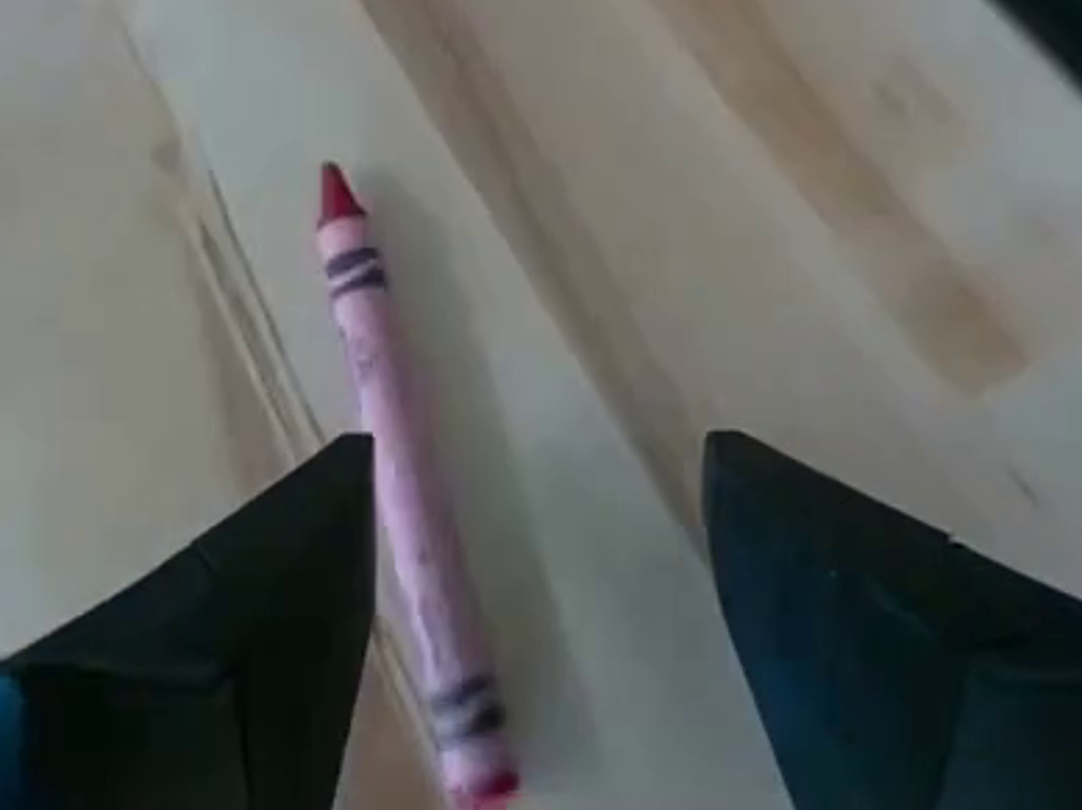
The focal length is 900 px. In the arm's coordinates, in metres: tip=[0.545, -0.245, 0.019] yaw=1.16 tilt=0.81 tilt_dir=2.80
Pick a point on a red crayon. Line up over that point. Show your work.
Red crayon: at (401, 482)
Going straight down, the gripper lands at: (550, 514)
Gap right in the picture: about -0.020 m
Gap up in the picture: about 0.004 m
Picture right, in the arm's axes = (cos(yaw), sin(yaw)) = (cos(1.16), sin(1.16)) = (0.399, 0.917)
Picture up, in the arm's axes = (-sin(yaw), cos(yaw)) = (-0.917, 0.399)
Move = gap right * picture right + gap up * picture up = -0.020 * (0.399, 0.917) + 0.004 * (-0.917, 0.399) = (-0.012, -0.017) m
Target = tip + move = (0.545, -0.245) + (-0.012, -0.017) = (0.533, -0.262) m
Length of the move = sqrt((-0.012)^2 + (-0.017)^2) = 0.021 m
Lined up before moving (within 0.02 m)? 0.021 >= 0.02, so no
